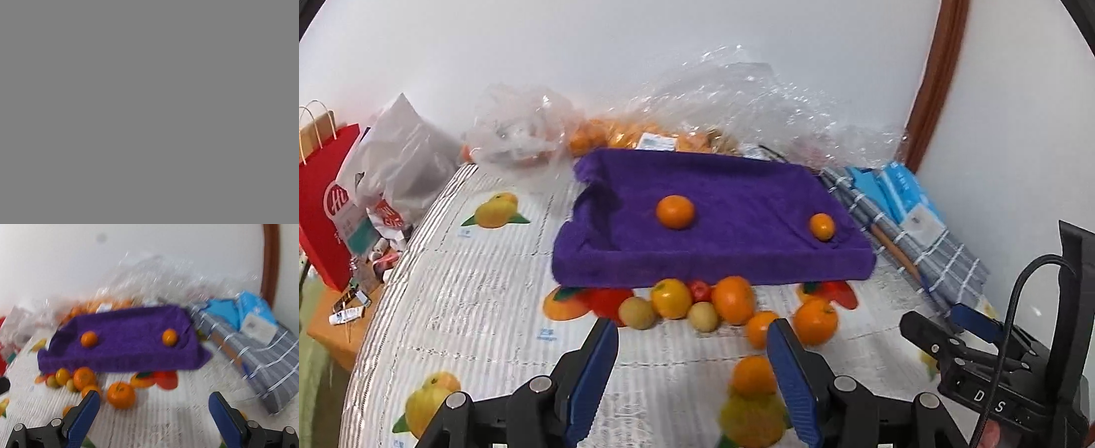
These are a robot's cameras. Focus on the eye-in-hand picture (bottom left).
Q1. teleop here, will the larger orange @ (120, 395) fit between the pads at 2.8 centimetres open?
A1. no

Q2. So how far away from us is the larger orange @ (120, 395) in this picture in centimeters? Roughly is fine. Don't use digits.
A2. twenty centimetres

